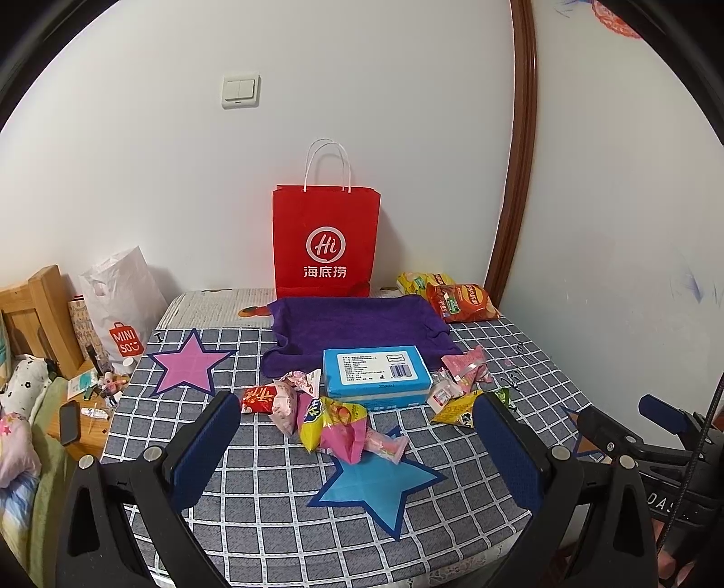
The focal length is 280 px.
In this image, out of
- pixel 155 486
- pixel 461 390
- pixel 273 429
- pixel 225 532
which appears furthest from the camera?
pixel 461 390

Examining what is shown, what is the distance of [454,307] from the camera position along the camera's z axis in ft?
2.12

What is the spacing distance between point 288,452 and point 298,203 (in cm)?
45.4

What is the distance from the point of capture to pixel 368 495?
28.6 cm

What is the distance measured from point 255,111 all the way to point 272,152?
4.66 inches

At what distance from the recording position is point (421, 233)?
0.76 metres

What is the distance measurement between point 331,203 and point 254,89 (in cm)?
35.6

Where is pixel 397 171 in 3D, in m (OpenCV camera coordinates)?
(0.103, -0.371, 0.650)

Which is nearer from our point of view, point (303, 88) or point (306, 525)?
point (306, 525)

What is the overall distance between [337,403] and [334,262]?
13.56 inches

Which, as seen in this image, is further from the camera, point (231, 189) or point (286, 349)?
point (231, 189)

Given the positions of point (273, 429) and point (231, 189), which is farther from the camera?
point (231, 189)

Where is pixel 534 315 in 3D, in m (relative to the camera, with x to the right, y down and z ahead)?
(0.549, 0.002, 0.741)

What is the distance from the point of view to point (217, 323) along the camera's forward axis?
0.56 m

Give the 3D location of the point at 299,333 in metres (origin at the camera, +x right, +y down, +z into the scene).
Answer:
(-0.119, 0.039, 0.558)

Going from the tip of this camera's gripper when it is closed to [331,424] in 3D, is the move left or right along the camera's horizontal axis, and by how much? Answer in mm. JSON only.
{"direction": "left", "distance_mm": 33}

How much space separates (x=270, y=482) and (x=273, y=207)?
0.49 m

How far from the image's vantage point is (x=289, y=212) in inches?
20.90

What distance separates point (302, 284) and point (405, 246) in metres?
0.32

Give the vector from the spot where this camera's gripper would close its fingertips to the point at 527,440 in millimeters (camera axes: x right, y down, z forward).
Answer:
(55, 6, -60)

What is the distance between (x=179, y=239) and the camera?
593mm

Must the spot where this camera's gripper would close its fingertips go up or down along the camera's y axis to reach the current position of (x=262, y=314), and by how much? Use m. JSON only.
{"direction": "up", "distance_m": 0.035}

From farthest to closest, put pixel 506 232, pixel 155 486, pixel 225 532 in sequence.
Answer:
1. pixel 506 232
2. pixel 225 532
3. pixel 155 486

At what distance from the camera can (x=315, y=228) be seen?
562 mm

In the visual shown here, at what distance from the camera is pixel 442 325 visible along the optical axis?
57.0 cm

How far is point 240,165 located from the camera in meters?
0.55

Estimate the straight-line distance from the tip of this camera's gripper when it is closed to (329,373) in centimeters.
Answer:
27.4
